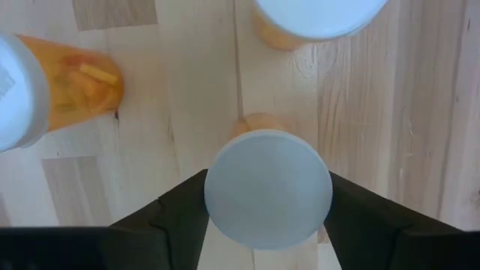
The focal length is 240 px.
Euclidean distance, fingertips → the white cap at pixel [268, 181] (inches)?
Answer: roughly 1.0 in
